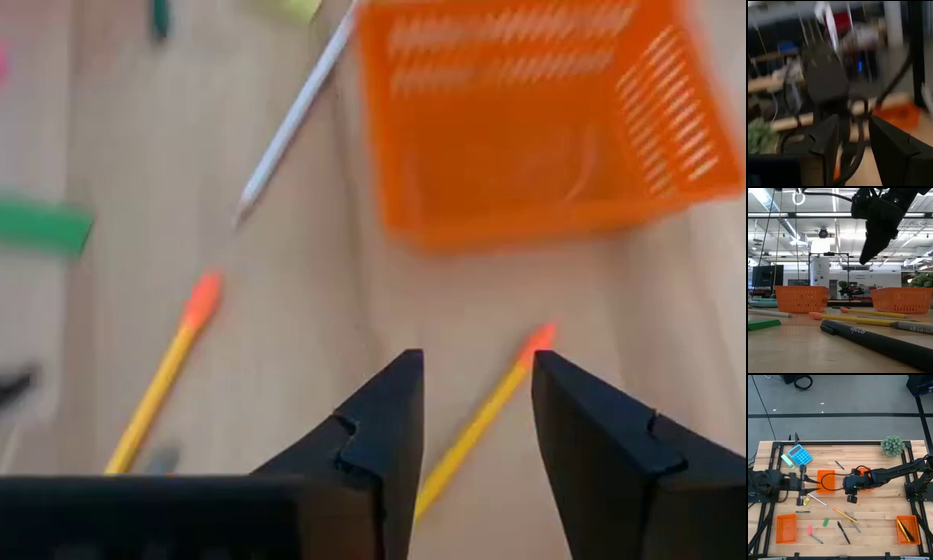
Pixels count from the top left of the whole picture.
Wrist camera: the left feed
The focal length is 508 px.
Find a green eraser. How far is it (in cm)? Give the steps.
Pixel: (30, 221)
Endpoints: (26, 245), (35, 201)
Span in pixels = sqrt((35 - 26)^2 + (245 - 201)^2) = 45 px
Real span ≈ 2.2 cm
Depth = focal length * real span / span in pixels = 508 * 2.2 / 45 = 24.8 cm
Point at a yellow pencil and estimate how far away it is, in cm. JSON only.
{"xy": [487, 408], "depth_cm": 22.3}
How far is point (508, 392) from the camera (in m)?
0.225
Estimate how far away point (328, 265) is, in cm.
24.2
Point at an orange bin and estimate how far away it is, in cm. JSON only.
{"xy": [541, 115], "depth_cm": 27.3}
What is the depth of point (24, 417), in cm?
21.3
